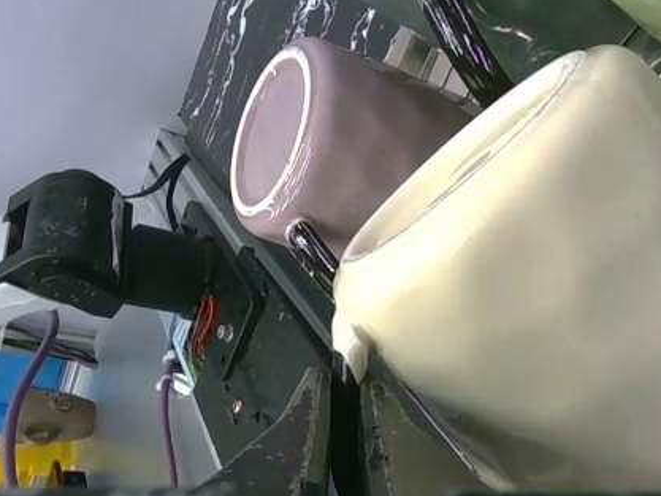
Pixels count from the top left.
Prompt: For this image, determine the depth of the surface at [214, 352]. No need to be exact.
Response: 453 millimeters

Prompt: How far is the surface at [216, 370] from the surface at [473, 0]? No need to be exact.
Response: 318 millimeters

Prompt: Which lies at the greater depth: the surface at [473, 0] or the surface at [385, 339]?
Response: the surface at [473, 0]

Prompt: Along the viewing direction, how far away is the surface at [216, 370]? No need to be exact.
Response: 442 millimeters

Prompt: Distance of the surface at [214, 352] relative to the surface at [385, 339]? No need to be exact.
Response: 348 millimeters

Prompt: From where this photo was taken, how far away is the surface at [189, 197]? No need to be exact.
Response: 597 millimeters

